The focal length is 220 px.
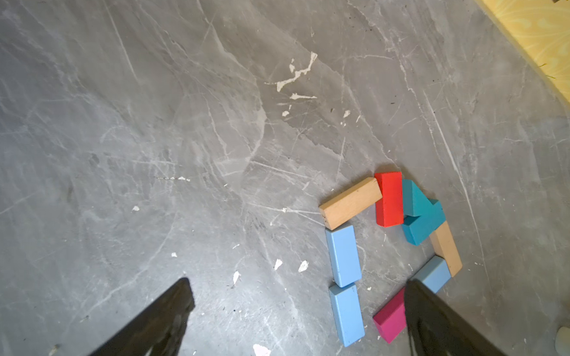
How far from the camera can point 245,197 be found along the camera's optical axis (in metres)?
0.217

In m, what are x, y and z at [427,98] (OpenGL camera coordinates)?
(0.195, 0.102, -0.284)

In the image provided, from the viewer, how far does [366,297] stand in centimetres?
26.9

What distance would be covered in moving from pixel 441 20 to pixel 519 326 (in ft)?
1.650

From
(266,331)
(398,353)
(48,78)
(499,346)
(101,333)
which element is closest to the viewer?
(48,78)

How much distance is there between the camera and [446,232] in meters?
0.288

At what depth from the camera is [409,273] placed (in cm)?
28.9

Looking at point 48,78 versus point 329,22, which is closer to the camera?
point 48,78

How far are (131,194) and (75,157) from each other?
0.046 meters

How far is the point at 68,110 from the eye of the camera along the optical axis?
0.565 feet

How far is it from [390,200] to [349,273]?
3.67 inches

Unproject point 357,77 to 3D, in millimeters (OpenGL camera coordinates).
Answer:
(87, 112, -249)

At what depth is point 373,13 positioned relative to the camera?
25.1 cm

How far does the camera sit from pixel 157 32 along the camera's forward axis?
0.611 feet

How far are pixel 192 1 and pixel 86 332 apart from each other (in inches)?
10.81

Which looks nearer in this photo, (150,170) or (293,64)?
(150,170)

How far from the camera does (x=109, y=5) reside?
0.175m

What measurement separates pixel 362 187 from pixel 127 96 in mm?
237

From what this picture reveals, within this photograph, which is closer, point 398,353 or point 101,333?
point 101,333

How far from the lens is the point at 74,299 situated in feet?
0.595

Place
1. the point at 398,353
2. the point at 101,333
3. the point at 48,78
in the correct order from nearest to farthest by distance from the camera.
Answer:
the point at 48,78 → the point at 101,333 → the point at 398,353

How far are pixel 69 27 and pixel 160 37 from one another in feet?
0.198

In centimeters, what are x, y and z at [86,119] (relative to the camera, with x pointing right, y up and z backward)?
(-15.5, 4.3, -17.6)
